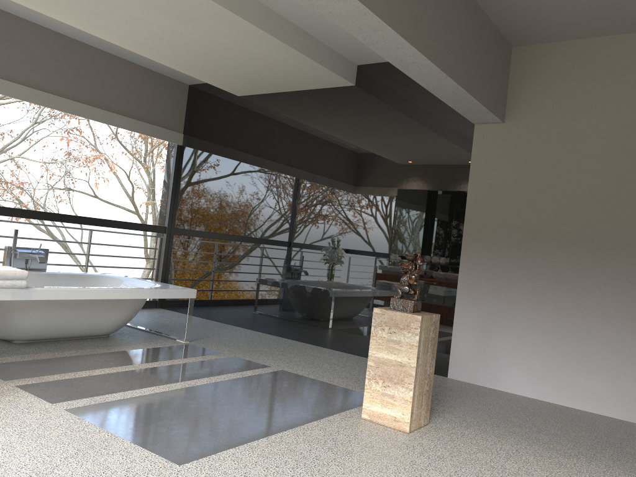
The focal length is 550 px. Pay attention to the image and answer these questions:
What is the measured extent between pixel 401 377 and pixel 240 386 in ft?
3.95

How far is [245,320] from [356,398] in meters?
2.75

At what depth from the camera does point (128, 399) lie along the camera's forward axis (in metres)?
3.29

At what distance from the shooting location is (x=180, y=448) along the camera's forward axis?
2.64 m

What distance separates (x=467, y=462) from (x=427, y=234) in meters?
2.62

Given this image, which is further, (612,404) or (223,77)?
(223,77)

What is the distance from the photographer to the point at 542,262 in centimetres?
459

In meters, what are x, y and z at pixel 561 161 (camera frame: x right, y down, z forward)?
(2.02, -0.60, 4.57)

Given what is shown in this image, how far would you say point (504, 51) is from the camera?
15.5 feet

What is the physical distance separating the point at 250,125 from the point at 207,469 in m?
4.83

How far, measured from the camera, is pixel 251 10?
4488 mm

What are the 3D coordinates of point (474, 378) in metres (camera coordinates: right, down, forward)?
(1.37, 1.28, 4.83)

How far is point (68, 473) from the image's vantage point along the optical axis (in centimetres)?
224

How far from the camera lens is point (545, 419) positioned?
154 inches

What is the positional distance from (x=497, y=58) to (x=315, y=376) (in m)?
3.03

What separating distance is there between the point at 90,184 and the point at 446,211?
5357mm

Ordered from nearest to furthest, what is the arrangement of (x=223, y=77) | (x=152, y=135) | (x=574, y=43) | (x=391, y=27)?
(x=391, y=27), (x=574, y=43), (x=223, y=77), (x=152, y=135)

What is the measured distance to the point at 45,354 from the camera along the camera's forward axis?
13.5 feet

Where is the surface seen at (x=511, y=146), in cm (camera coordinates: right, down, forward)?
(169, -75, 482)

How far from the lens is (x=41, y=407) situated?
2.98m

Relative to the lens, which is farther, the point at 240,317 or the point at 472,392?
the point at 240,317

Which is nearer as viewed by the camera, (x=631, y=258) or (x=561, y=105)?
(x=631, y=258)

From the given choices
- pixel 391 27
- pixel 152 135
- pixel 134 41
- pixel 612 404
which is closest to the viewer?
pixel 391 27
